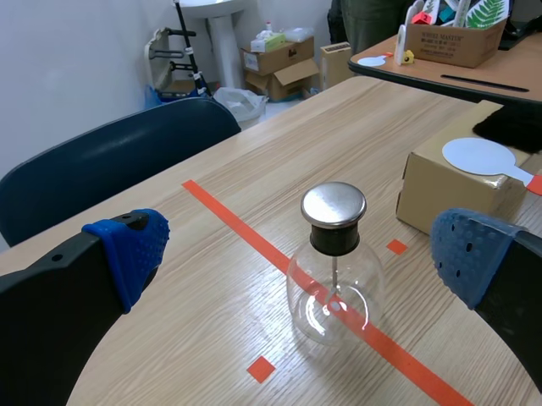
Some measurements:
which one closer to camera, point (157,190) or the flask at pixel (334,284)? -> flask at pixel (334,284)
How far away from the viewer does point (66,73) sit (cm)? -> 131.3
Looking at this photo, is point (192,377) farther from the camera than point (446,52)? Yes or no? -> no
50 centimetres — is point (144,378) closer than that to the camera? Yes or no? -> yes
how far is the flask at pixel (334,284) from point (157,190) in real life
Measure in cm. -> 37.1
